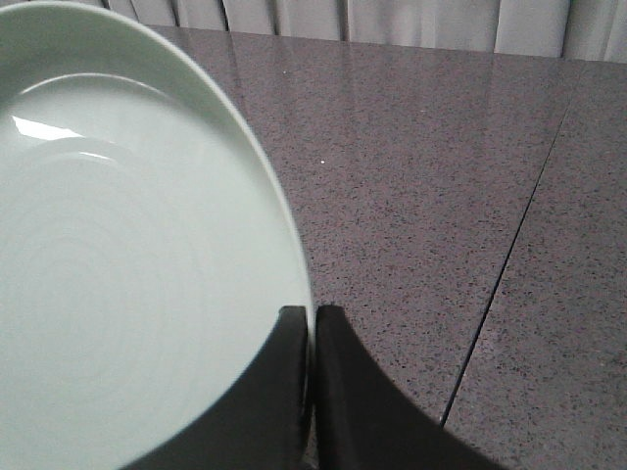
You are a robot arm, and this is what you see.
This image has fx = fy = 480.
Pixel <548, 58> has a depth from the camera of 27 inches.
The camera sees pixel <367, 207> at a depth of 18 inches.
The estimated depth of pixel <565, 420> from the camera is 11 inches.
